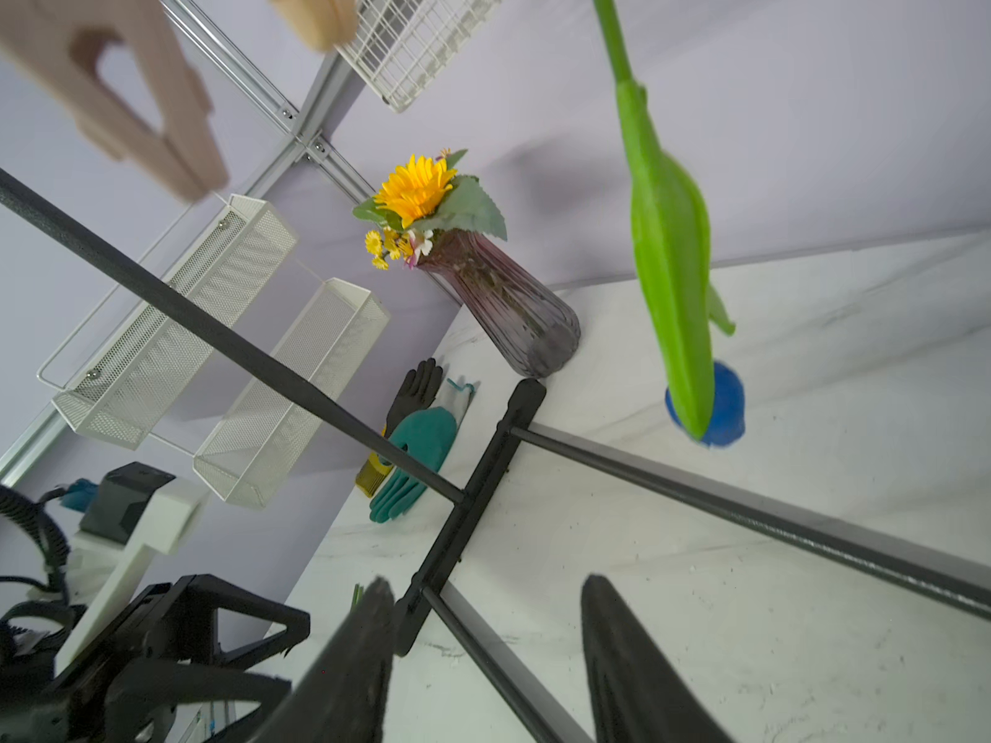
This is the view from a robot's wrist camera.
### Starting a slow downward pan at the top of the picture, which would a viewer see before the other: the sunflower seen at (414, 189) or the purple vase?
the sunflower

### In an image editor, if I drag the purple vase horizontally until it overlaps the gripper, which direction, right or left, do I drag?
left

